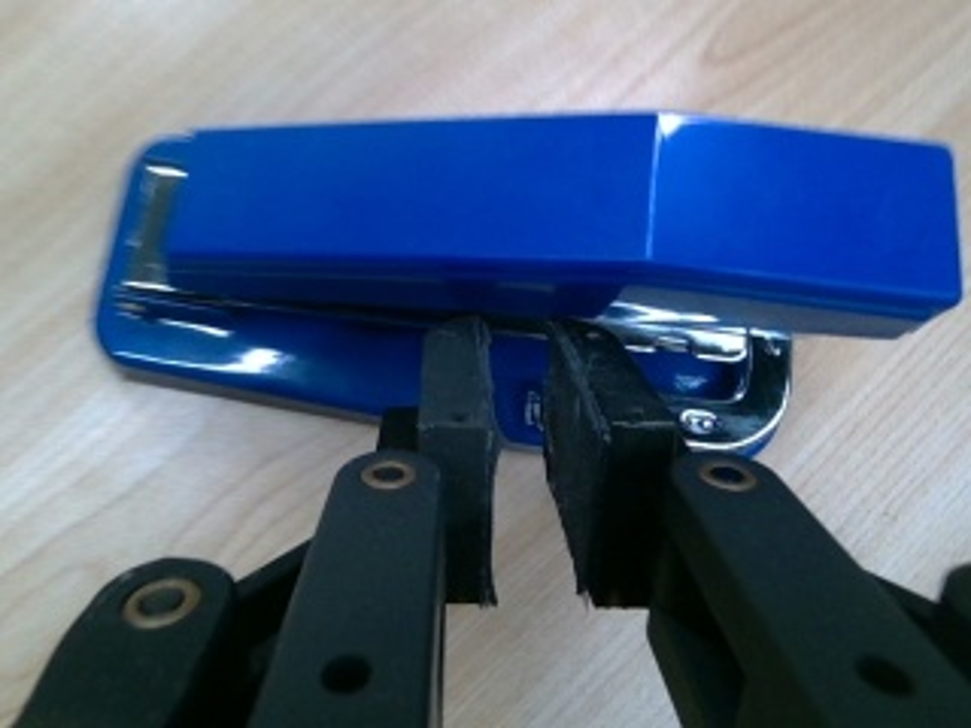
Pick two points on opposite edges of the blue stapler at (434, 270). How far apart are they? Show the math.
Actual size ≈ 14.2 cm
Endpoints: (109, 257), (961, 292)
Apparent size = √((961 − 109)² + (292 − 257)²) = 853 px
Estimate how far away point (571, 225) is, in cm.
9.6
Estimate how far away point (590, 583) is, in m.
0.080
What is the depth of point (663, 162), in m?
0.095
